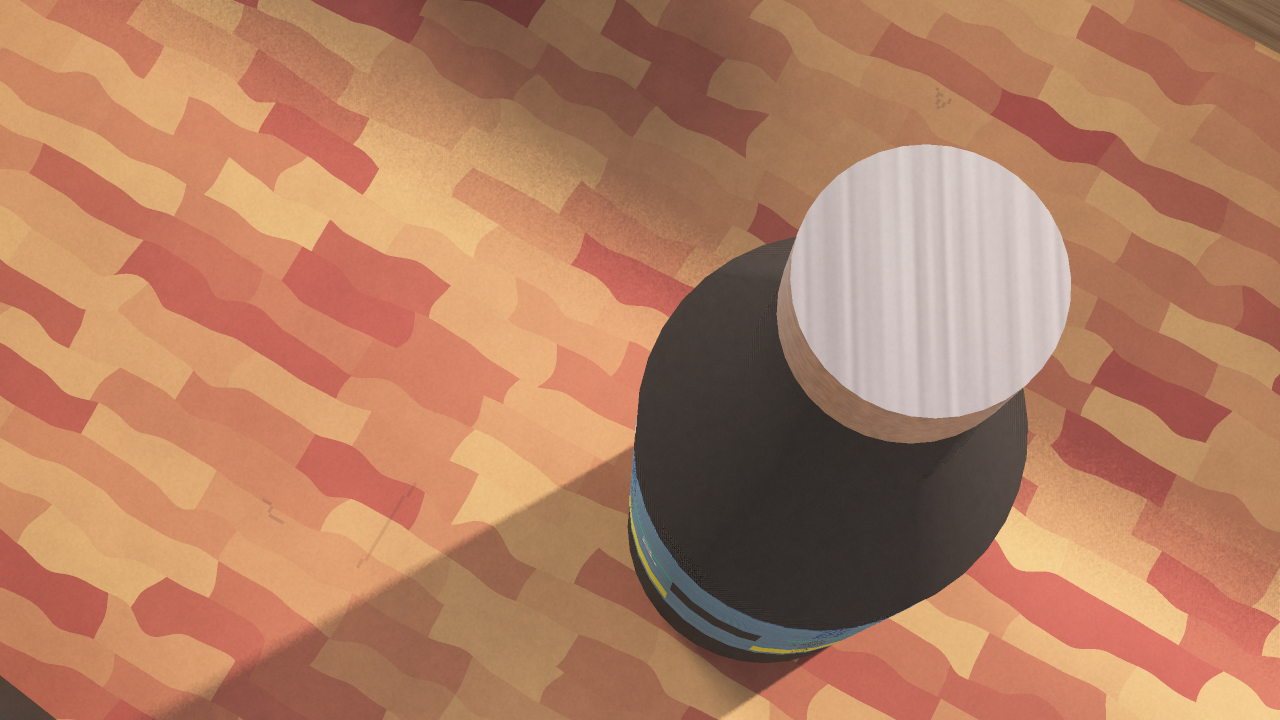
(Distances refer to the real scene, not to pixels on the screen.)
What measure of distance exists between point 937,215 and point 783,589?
0.092 meters

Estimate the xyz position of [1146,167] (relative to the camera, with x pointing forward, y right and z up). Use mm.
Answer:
(453, 117, 44)

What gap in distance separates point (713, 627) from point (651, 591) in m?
0.045

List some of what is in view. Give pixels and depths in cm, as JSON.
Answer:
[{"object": "bottle", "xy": [846, 407], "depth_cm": 21.4}]

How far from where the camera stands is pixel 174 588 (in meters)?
0.431

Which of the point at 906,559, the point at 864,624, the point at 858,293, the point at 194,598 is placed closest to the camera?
the point at 858,293

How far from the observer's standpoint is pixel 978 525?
0.286 meters

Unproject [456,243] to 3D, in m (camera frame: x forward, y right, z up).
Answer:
(0.447, -0.042, 0.027)

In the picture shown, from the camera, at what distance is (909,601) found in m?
0.293

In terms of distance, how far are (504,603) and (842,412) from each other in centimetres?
22.5

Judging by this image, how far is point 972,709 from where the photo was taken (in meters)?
0.428

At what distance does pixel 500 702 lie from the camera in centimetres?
42.7

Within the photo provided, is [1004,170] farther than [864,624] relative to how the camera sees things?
No

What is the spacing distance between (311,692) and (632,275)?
117 millimetres

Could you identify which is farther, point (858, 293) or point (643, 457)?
point (643, 457)

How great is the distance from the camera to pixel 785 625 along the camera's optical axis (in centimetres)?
31.4

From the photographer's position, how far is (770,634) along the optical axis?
33.7cm

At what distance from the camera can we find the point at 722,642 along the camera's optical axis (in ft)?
1.281
